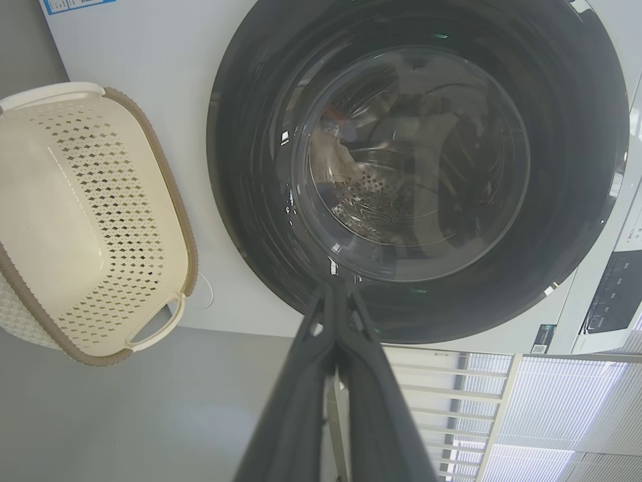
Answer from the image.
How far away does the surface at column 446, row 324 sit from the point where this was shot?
42.0cm
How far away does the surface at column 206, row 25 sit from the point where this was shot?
34.7cm
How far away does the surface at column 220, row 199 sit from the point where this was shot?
41.6cm
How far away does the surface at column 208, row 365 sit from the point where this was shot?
77.2cm
